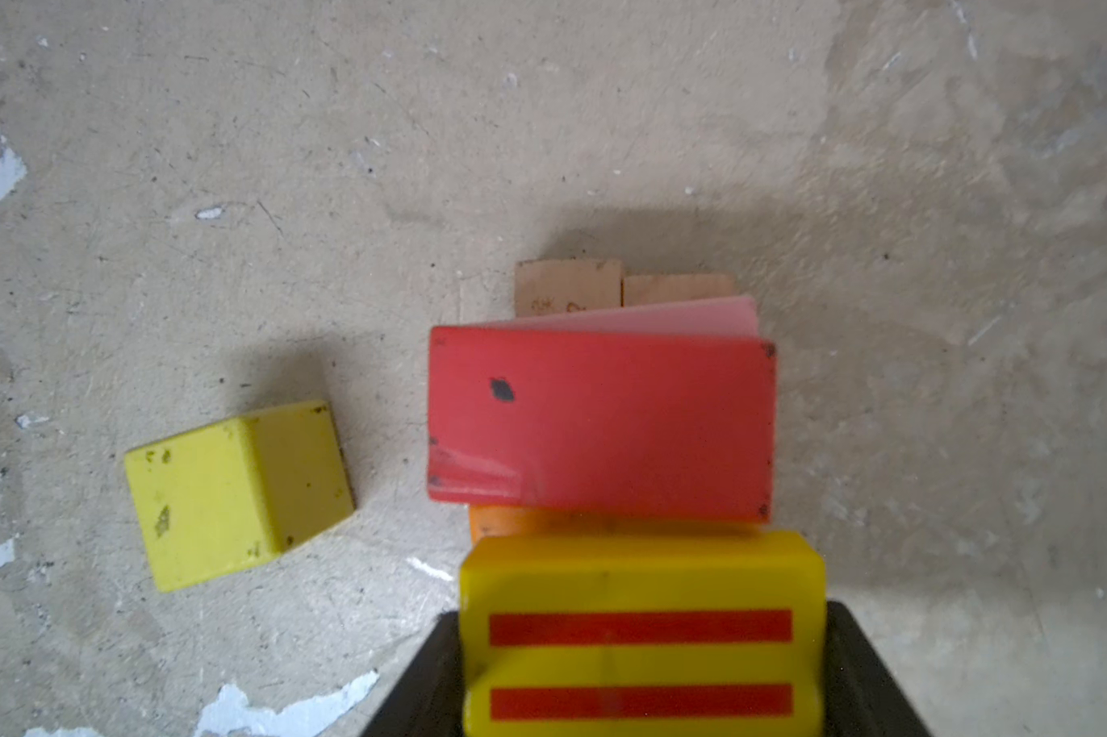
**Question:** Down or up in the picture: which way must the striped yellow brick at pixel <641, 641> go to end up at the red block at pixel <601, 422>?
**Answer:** up

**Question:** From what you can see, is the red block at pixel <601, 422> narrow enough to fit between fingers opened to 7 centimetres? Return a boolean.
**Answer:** true

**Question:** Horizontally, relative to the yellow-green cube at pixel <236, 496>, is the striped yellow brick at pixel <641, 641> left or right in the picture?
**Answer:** right

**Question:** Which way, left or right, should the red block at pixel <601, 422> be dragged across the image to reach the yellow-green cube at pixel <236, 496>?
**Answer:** left

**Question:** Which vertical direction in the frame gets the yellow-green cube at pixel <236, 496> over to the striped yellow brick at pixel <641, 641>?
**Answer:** down

